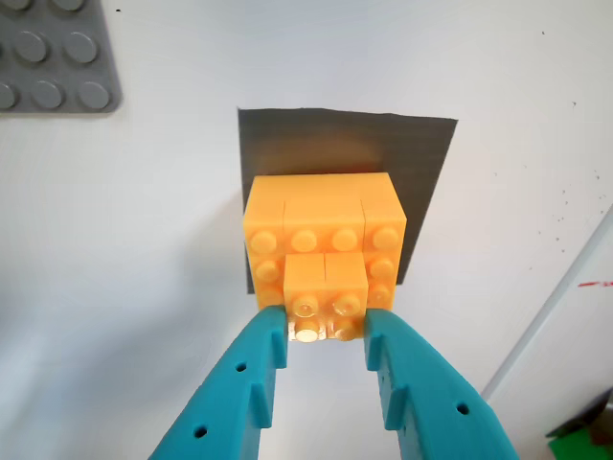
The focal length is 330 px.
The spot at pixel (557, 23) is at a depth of 6.6 centimeters.
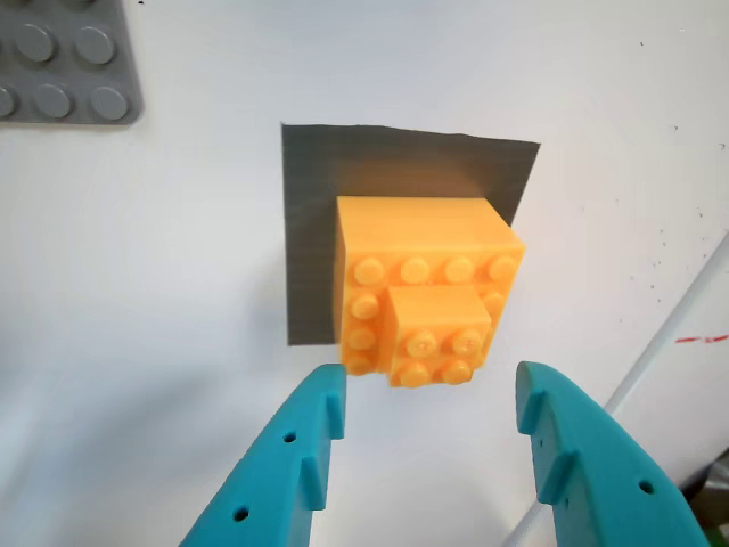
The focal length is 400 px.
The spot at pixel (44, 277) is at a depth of 7.7 centimeters.
